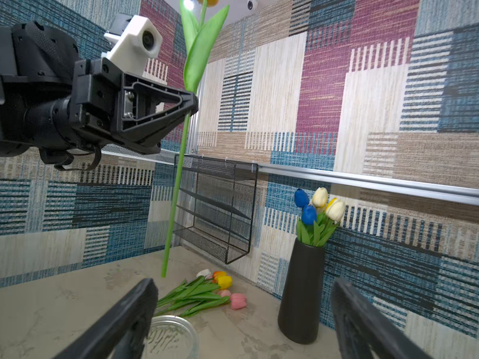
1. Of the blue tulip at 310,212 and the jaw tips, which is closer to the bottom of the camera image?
the jaw tips
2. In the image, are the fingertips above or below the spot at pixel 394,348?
above
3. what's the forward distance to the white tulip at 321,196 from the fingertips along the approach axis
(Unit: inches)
13.6 inches
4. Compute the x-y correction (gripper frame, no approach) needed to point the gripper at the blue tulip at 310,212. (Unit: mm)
right by 153 millimetres; down by 185 millimetres
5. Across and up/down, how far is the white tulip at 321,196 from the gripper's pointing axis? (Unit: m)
right by 0.190 metres; down by 0.167 metres
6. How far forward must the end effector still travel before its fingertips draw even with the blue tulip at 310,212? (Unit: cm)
31.1 centimetres
